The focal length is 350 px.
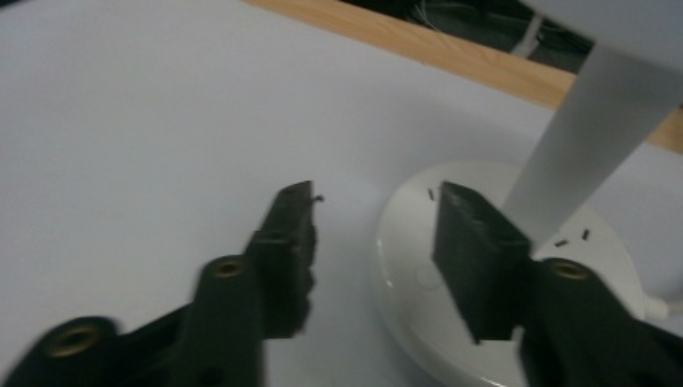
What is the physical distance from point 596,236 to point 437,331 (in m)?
0.092

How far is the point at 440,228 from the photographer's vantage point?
9.7 cm

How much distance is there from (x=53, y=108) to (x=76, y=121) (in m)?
0.027

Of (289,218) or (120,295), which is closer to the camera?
(289,218)

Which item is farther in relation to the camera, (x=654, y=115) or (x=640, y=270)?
(x=640, y=270)

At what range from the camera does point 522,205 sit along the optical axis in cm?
12.4

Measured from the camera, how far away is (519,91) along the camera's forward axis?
11.45 inches

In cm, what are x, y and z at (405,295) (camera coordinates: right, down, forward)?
(2.6, 4.2, 14.4)

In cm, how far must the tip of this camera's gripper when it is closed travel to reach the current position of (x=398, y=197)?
6.5

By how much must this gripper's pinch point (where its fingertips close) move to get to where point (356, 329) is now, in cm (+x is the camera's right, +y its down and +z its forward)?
(-0.1, 5.7, 5.1)

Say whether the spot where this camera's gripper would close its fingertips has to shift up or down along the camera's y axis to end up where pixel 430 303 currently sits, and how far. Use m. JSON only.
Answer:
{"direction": "down", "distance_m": 0.038}

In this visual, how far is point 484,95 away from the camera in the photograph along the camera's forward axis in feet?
0.892

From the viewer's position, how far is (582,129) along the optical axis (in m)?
0.093

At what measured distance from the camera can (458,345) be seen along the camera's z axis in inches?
5.18

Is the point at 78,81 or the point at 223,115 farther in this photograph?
the point at 78,81

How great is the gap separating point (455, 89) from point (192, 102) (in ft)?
0.666

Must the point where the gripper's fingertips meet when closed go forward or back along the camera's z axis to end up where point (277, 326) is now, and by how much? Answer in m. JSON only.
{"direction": "back", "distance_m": 0.035}

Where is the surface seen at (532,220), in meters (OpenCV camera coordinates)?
(0.068, 0.010, 0.124)

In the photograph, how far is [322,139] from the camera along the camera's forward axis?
0.240m

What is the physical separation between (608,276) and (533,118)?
0.144 m

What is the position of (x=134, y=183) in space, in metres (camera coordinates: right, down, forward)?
(-0.127, -0.006, 0.215)

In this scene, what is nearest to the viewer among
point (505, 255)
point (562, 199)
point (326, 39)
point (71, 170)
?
point (505, 255)

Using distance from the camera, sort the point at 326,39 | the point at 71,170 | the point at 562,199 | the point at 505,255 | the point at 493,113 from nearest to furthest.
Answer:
the point at 505,255, the point at 562,199, the point at 71,170, the point at 493,113, the point at 326,39

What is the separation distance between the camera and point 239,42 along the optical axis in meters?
0.316

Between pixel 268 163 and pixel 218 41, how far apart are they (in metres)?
0.163

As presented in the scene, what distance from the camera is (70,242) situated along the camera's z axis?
0.189m

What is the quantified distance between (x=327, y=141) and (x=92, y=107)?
17.9cm
